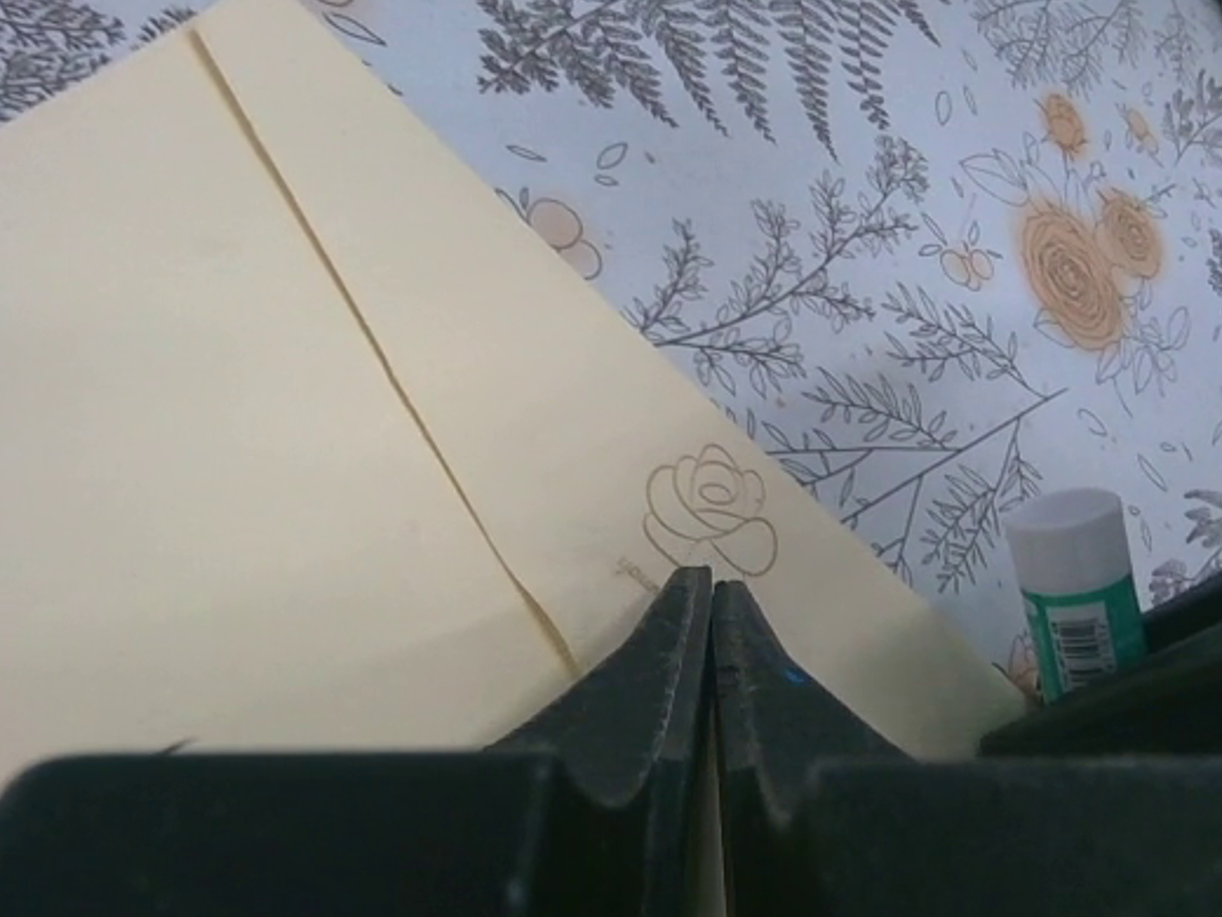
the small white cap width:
1.8 centimeters
